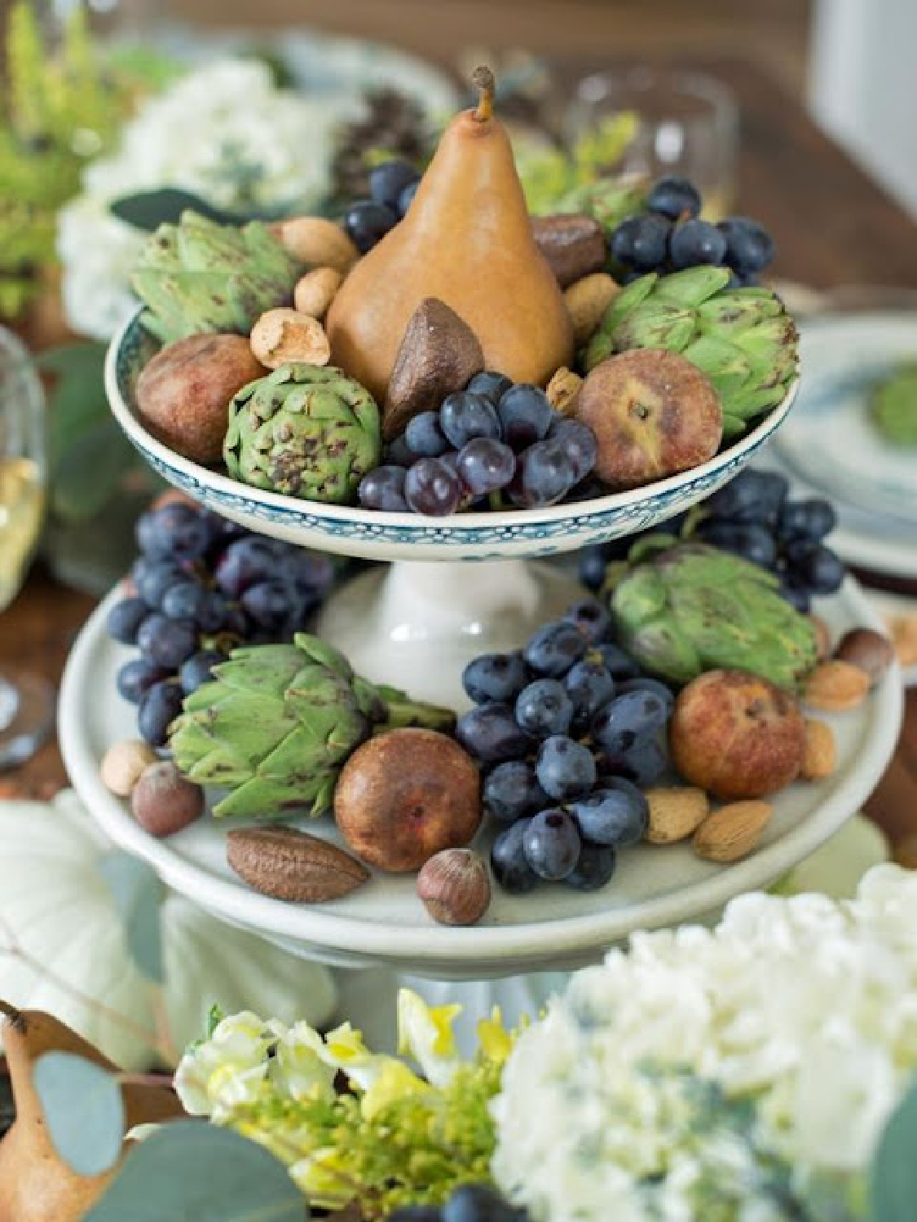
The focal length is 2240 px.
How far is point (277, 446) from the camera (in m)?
0.645
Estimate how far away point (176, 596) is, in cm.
75.2
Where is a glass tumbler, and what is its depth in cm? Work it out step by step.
Pixel: (667, 127)
Opposite edges: (584, 78), (735, 165)
Size in the image = √((735 - 584)² + (165 - 78)²) = 174 px
True size ≈ 9.5 cm
Depth = focal length × true size / size in the image = 2240 × 9.5 / 174 = 122.3 cm
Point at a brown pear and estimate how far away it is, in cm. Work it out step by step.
Pixel: (457, 264)
Opposite edges: (381, 401), (491, 76)
Size in the image = √((491 - 381)² + (401 - 76)²) = 343 px
True size ≈ 10.4 cm
Depth = focal length × true size / size in the image = 2240 × 10.4 / 343 = 67.9 cm
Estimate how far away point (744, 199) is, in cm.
135.4
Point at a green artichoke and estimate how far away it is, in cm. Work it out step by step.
Pixel: (286, 726)
Opposite edges: (174, 755), (450, 711)
Size in the image = √((450 - 174)² + (755 - 711)²) = 279 px
True size ≈ 8.7 cm
Depth = focal length × true size / size in the image = 2240 × 8.7 / 279 = 69.8 cm
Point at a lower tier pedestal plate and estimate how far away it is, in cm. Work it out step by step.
Pixel: (511, 920)
Opposite edges: (114, 841), (860, 804)
Size in the image = √((860 - 114)² + (841 - 804)²) = 747 px
True size ≈ 23.0 cm
Depth = focal length × true size / size in the image = 2240 × 23.0 / 747 = 69.0 cm
